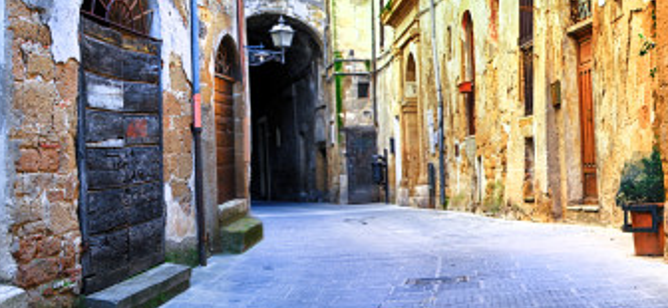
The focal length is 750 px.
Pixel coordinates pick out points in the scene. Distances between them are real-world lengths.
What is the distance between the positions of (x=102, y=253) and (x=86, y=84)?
3.61ft

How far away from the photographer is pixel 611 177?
326 inches

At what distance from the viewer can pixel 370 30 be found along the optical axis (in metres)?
23.3

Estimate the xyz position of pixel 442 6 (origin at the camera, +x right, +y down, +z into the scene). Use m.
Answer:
(2.30, -3.11, 15.66)

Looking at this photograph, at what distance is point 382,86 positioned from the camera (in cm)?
2218

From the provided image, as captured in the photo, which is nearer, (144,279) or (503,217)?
(144,279)

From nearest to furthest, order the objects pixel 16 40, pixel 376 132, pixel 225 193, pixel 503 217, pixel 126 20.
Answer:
pixel 16 40 → pixel 126 20 → pixel 225 193 → pixel 503 217 → pixel 376 132

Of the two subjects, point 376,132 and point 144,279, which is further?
point 376,132

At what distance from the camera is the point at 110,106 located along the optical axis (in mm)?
5296

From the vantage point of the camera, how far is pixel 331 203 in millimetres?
23560

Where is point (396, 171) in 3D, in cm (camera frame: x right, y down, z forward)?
(174, 49, 2054)

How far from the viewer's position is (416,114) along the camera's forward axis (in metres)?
19.3

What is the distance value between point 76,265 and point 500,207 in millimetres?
8498

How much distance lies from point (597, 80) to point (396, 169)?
1204cm

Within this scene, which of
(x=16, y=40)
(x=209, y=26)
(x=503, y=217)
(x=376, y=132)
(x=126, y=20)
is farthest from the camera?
(x=376, y=132)

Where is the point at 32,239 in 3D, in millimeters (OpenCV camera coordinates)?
(-1640, 470, 4288)

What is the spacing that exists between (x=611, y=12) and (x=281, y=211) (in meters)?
11.7

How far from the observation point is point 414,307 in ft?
15.1

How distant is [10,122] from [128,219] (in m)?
1.55

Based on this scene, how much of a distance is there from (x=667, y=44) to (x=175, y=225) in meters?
4.20

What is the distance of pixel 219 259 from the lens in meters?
7.48

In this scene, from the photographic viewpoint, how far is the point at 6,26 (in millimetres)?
4106

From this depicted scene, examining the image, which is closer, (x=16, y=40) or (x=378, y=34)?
(x=16, y=40)
